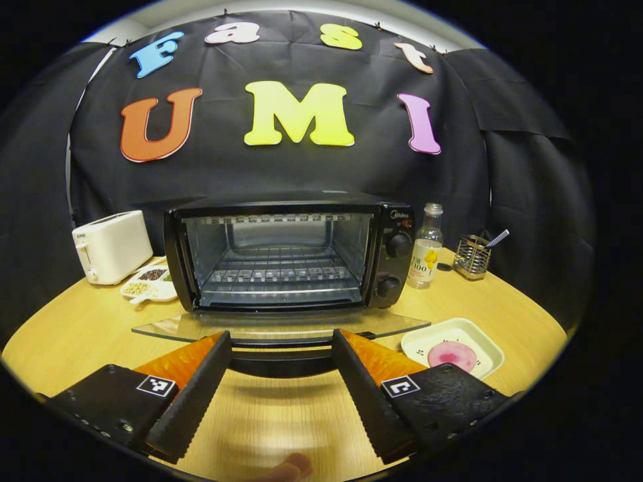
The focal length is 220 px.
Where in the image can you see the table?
[74,335]

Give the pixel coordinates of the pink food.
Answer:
(453, 353)

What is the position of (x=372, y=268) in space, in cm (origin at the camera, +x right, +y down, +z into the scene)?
(6.9, 4.1, 28.1)

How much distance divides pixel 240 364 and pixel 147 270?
433 millimetres

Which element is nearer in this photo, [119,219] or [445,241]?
[119,219]

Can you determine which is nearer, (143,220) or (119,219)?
(119,219)

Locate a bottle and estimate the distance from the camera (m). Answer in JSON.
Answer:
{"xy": [425, 246], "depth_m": 0.372}

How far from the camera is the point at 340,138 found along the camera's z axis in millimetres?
577

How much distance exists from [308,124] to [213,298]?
1.891 ft

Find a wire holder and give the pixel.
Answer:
(471, 257)

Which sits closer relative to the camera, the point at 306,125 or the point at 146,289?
the point at 146,289

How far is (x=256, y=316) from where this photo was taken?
0.930 ft

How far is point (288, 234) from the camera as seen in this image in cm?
48.6

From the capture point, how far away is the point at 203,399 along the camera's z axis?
6.3 centimetres

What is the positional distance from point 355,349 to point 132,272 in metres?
0.528

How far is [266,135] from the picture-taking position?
1.735ft

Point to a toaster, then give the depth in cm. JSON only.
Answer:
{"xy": [111, 246], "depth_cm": 28.7}

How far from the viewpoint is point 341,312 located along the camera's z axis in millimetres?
307

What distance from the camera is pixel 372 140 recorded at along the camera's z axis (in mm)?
594

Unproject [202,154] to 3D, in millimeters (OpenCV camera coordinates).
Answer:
(-329, -287, 498)

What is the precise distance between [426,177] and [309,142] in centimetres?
42.2

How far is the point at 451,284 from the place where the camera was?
40.7cm

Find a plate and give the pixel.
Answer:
[485,342]
